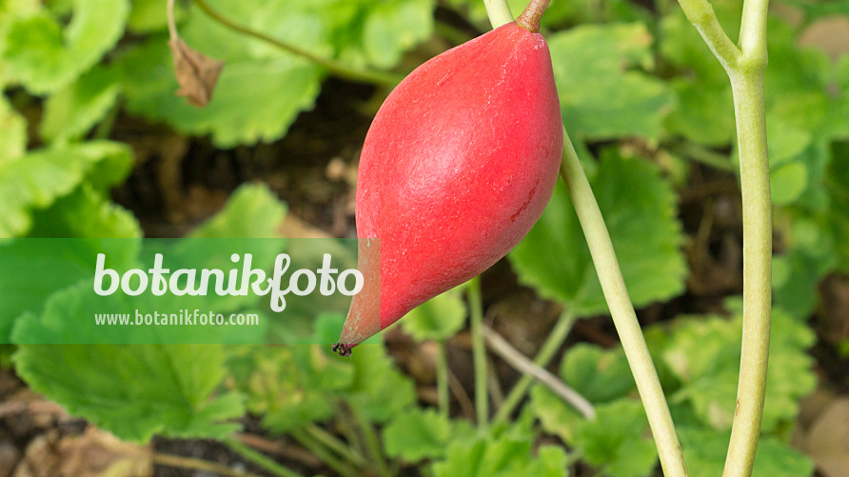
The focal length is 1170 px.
For this image, determine the depth of the thick green stem at pixel (479, 352).
1. 218.2 cm
2. 27.0 cm
3. 54.2 cm
4. 108.8 cm
Answer: 2. 27.0 cm
For this image, determine the depth of the green leaf at pixel (135, 387).
1. 22.8 cm
2. 14.3 cm
Answer: 1. 22.8 cm
For this image, determine the depth of the withered leaf at pixel (194, 72).
1. 39.5 cm
2. 73.6 cm
3. 21.2 cm
4. 137.3 cm
Answer: 3. 21.2 cm
